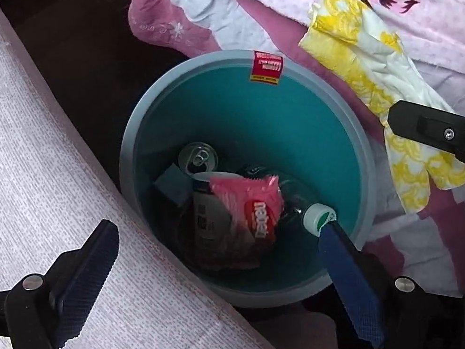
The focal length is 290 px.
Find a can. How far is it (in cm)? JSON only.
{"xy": [197, 156], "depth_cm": 39.2}
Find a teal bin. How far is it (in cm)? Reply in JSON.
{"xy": [294, 126], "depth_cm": 33.8}
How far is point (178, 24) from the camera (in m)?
0.524
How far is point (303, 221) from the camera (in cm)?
28.0
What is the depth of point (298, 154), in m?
0.359
